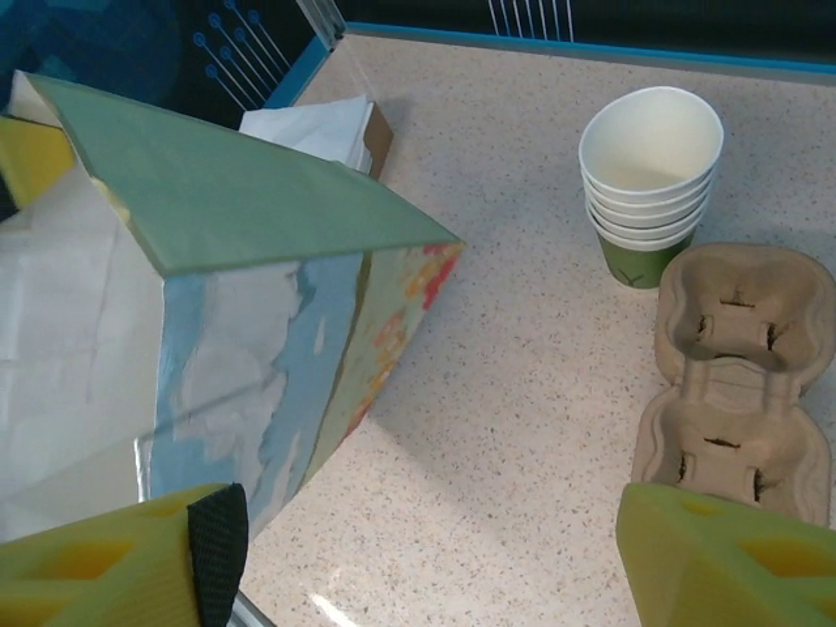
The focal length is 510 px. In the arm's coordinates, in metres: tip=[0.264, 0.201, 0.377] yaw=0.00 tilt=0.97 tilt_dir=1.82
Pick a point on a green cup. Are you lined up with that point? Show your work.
Green cup: at (636, 264)
Where the gripper would land if lowered vertically: (586, 560)
Offset right in the picture ≈ 0.076 m
Offset up in the picture ≈ 0.217 m
Picture right, in the arm's axes = (cos(yaw), sin(yaw)) = (cos(0.00), sin(0.00)) = (1.000, 0.000)
Picture up, in the arm's axes = (-sin(yaw), cos(yaw)) = (0.000, 1.000)
Move = offset right · picture right + offset up · picture up = 0.076 · (1.000, 0.000) + 0.217 · (0.000, 1.000) = (0.076, 0.217) m
New position = tip + move = (0.264, 0.201) + (0.076, 0.217) = (0.340, 0.418) m
Distance to move = √(0.076² + 0.217²) = 0.230 m
Lined up (within 0.02 m)? 0.230 ≥ 0.02, so no
